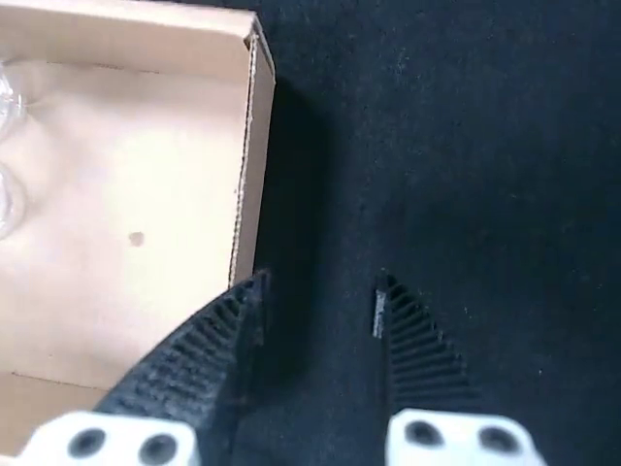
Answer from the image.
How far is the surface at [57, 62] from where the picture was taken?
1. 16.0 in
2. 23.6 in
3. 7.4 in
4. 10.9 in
3. 7.4 in
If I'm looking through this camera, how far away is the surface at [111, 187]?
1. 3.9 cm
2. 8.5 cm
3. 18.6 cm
3. 18.6 cm
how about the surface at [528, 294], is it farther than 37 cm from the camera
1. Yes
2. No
2. No
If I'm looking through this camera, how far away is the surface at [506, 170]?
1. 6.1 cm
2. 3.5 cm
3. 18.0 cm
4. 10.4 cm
3. 18.0 cm
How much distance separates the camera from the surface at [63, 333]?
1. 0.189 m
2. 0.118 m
1. 0.189 m
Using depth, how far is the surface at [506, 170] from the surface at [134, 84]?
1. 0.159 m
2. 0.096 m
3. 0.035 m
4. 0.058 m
1. 0.159 m
